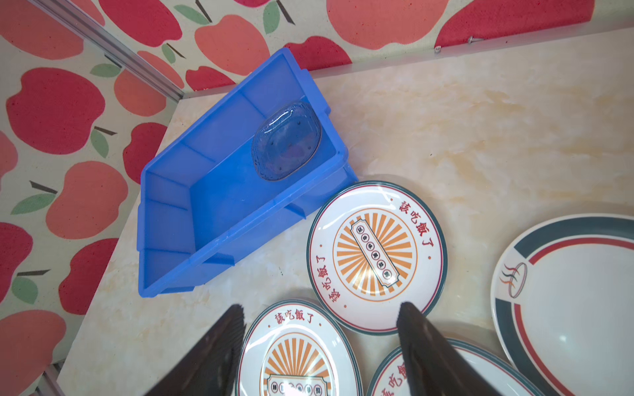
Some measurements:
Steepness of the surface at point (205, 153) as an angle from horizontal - 86 degrees
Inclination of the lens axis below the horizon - 59 degrees
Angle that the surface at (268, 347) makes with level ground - 3 degrees
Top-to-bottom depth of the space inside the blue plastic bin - 9.0 centimeters
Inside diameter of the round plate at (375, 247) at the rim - 16.4 centimeters
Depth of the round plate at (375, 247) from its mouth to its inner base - 1.3 centimeters
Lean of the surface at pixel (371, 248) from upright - 89 degrees
